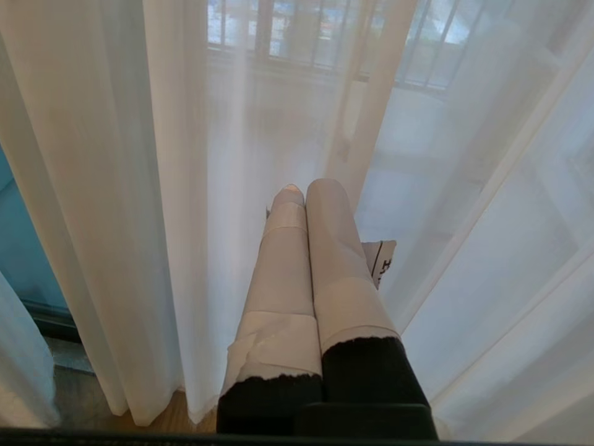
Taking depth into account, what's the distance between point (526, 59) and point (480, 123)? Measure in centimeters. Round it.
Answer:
7
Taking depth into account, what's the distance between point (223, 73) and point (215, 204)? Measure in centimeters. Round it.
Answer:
20
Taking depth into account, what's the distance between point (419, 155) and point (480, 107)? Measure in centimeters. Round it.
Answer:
8
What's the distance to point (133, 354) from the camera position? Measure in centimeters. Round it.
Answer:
80
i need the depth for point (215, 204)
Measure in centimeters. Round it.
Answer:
58
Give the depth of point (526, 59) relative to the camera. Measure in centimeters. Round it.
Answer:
41
